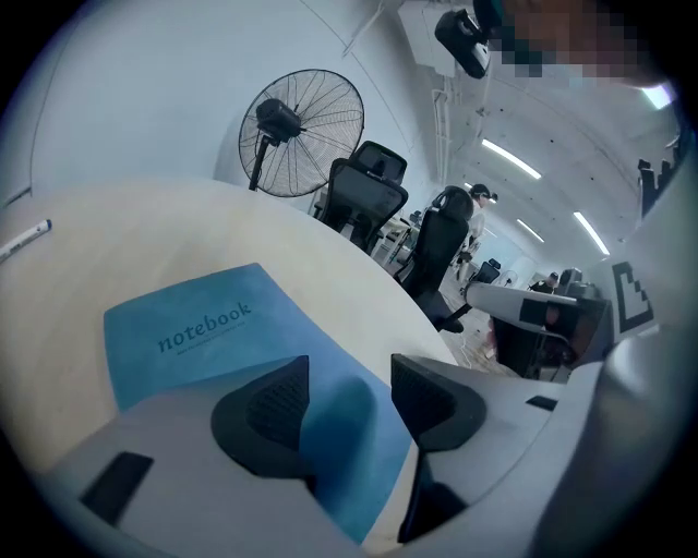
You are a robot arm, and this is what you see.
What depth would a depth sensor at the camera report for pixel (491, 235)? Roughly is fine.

423 centimeters.

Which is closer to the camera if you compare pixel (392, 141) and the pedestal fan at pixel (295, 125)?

The pedestal fan at pixel (295, 125).

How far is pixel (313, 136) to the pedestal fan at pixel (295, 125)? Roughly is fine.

12 centimeters.

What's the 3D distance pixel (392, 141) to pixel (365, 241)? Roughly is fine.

233 centimeters.

